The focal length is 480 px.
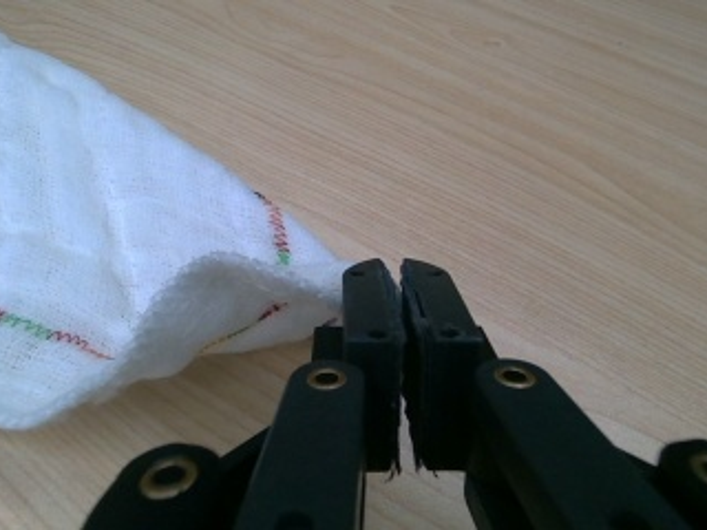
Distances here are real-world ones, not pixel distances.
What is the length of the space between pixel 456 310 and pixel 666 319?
0.125 meters

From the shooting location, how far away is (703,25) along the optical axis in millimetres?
292

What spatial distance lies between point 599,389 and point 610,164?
11.0 centimetres

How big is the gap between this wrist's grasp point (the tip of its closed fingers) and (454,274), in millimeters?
65

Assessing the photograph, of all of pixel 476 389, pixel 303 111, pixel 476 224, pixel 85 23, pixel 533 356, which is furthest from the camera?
pixel 85 23

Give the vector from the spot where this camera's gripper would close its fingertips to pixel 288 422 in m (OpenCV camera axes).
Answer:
(-0.017, 0.012, -0.051)

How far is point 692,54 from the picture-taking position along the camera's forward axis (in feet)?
0.893

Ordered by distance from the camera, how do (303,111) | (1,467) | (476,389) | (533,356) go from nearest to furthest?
(476,389) → (1,467) → (533,356) → (303,111)

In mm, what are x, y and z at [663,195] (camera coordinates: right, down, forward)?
(133, -30, 204)

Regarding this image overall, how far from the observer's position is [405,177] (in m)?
0.197

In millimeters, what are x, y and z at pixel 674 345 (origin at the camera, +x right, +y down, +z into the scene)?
(110, 28, 163)

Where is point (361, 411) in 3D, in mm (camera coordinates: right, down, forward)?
(1, 19, 63)

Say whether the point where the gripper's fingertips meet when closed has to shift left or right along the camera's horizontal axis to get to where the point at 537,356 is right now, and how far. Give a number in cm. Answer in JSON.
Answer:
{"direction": "right", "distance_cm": 5.2}

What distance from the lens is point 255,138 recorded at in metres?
0.203

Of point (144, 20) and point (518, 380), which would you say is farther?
point (144, 20)

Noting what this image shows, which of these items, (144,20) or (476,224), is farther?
(144,20)

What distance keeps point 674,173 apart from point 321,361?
0.689 ft

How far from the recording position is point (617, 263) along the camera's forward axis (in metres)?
0.181

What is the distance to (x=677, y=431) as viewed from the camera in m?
0.145

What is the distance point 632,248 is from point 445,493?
122 mm

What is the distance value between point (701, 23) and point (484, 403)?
0.343 metres

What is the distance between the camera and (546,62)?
0.254 m

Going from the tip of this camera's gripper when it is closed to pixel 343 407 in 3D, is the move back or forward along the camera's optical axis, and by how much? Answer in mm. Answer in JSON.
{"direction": "back", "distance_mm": 48}

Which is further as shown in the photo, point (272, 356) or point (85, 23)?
point (85, 23)

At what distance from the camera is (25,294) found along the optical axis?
14.8 centimetres

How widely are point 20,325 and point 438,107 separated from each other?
187 millimetres

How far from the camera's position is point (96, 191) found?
0.557 ft
